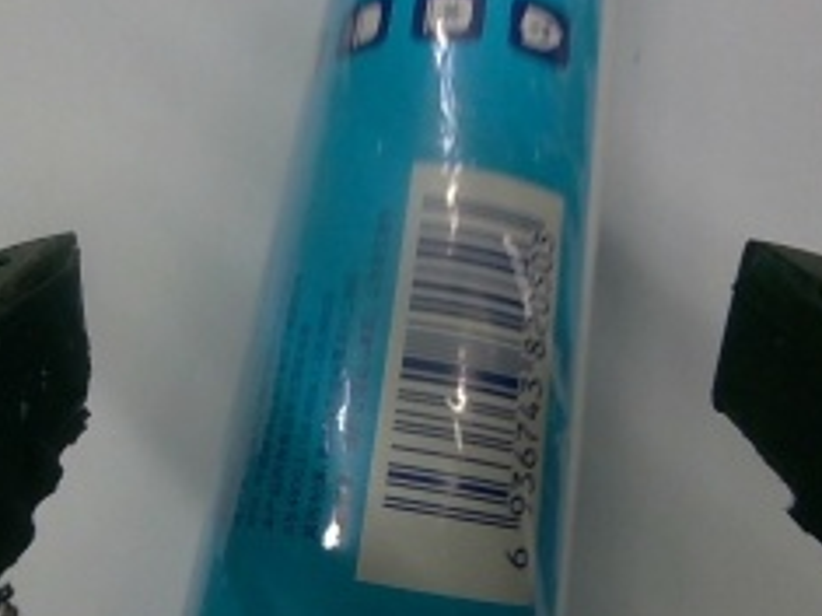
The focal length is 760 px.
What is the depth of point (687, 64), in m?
0.19
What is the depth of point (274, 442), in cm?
10.9
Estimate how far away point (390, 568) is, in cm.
9.8
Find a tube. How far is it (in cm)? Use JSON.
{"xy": [459, 85], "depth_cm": 12.3}
